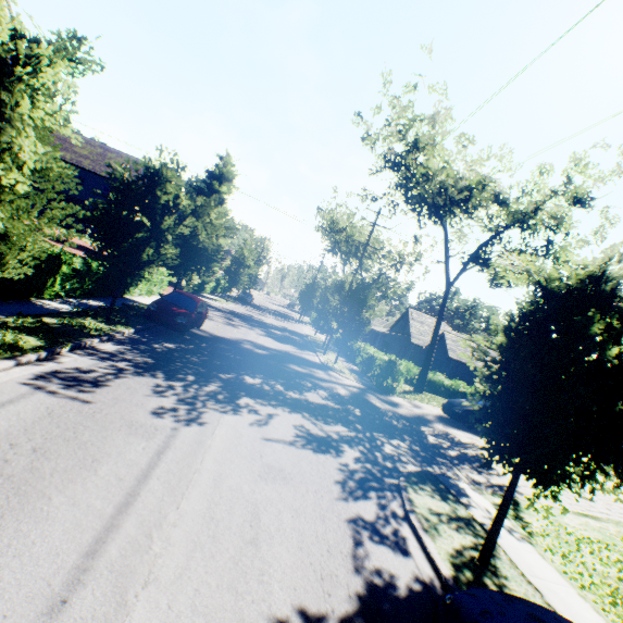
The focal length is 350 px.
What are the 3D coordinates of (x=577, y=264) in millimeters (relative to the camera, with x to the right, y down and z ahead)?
(5196, -911, 6651)

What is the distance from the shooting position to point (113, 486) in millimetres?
5126

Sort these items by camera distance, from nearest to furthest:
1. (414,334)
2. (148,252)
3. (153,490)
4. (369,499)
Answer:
(153,490) → (369,499) → (148,252) → (414,334)

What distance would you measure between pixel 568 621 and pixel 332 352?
26.1 meters

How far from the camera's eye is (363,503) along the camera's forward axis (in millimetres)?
7307

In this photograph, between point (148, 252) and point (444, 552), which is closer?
point (444, 552)

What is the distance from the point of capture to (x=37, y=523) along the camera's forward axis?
162 inches

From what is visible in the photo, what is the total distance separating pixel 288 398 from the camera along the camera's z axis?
12.5 m

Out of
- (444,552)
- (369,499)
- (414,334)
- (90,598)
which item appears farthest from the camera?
(414,334)

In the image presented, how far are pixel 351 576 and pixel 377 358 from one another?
17.5 metres

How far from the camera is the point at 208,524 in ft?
16.7

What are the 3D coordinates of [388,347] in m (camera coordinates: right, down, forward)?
(11.49, 5.31, 51.52)

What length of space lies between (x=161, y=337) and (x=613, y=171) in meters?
31.7

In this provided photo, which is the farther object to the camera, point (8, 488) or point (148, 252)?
point (148, 252)

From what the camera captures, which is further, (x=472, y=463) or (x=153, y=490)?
(x=472, y=463)

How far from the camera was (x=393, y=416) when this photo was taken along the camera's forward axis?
15.6 metres

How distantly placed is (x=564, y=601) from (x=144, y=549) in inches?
288

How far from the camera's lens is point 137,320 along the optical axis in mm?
15090

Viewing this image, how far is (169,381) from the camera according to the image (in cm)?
989

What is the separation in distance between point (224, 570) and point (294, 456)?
3844mm

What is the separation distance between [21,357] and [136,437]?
11.7 ft

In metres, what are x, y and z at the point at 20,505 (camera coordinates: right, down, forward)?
(-3.45, 2.29, 4.26)

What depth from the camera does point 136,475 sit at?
5.53 meters
